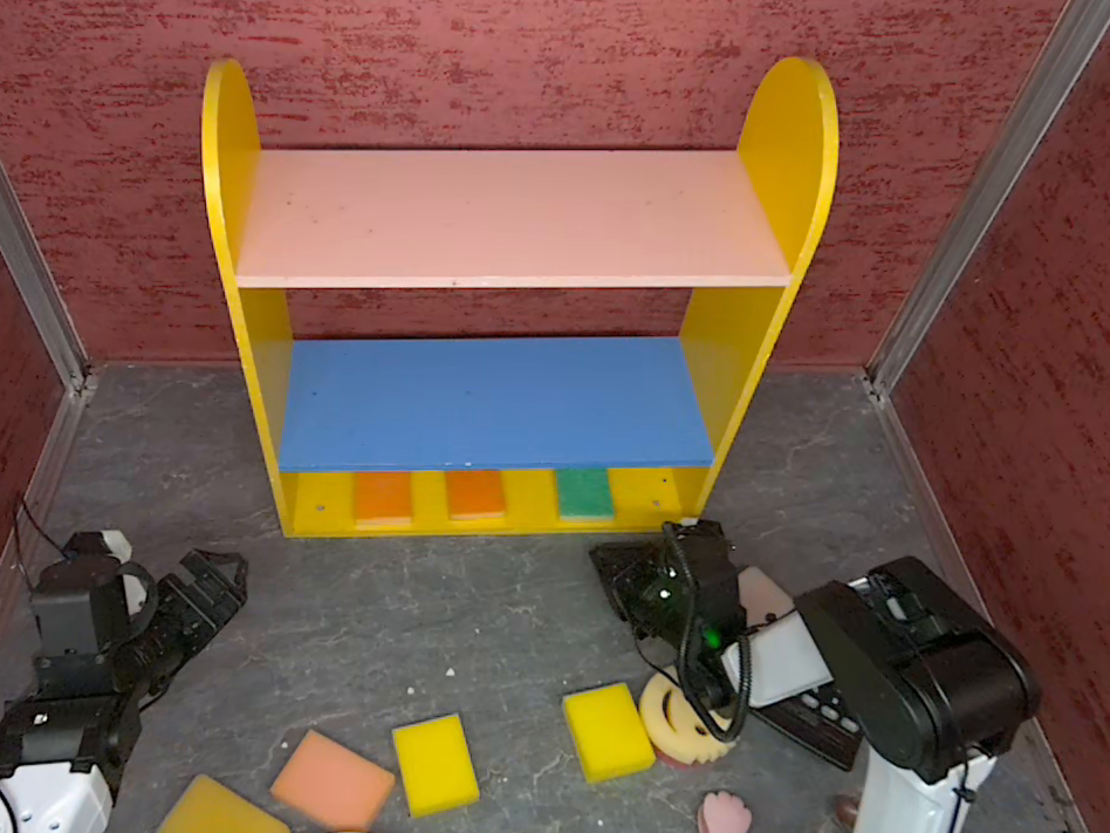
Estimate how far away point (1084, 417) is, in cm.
89.6
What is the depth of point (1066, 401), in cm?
92.4
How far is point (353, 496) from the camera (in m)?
1.077
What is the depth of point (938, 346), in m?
1.165
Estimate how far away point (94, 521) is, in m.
1.064
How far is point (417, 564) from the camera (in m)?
1.032
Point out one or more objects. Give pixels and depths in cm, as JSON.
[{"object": "salmon orange sponge", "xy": [327, 784], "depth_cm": 84.2}, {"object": "green scrub sponge", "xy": [583, 493], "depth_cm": 107.6}, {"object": "large yellow sponge", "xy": [213, 826], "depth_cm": 82.3}, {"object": "yellow shelf unit pink blue", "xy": [371, 438], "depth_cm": 93.6}, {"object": "pink handled knife", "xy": [723, 819], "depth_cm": 82.0}]
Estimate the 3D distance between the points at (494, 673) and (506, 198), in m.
0.506
